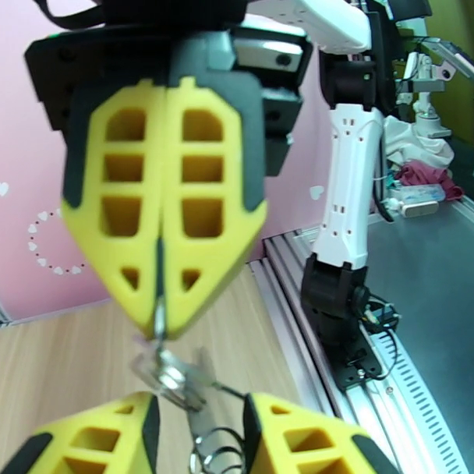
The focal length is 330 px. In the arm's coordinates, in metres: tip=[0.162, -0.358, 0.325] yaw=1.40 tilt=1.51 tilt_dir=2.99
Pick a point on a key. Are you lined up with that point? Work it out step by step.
Key: pixel (174, 375)
Where the gripper would land, going straight down: (208, 404)
Gap right in the picture ≈ -0.003 m
Gap up in the picture ≈ -0.004 m
Picture right, in the arm's axes = (cos(yaw), sin(yaw)) = (cos(1.40), sin(1.40)) = (0.170, 0.985)
Picture up, in the arm's axes = (-sin(yaw), cos(yaw)) = (-0.985, 0.170)
Move = gap right * picture right + gap up * picture up = -0.003 * (0.170, 0.985) + (-0.004) * (-0.985, 0.170) = (0.003, -0.004) m
New position = tip + move = (0.162, -0.358) + (0.003, -0.004) = (0.165, -0.362) m
Length of the move = sqrt(0.003^2 + (-0.004)^2) = 0.005 m
Lined up (within 0.02 m)? 0.005 < 0.02, so yes
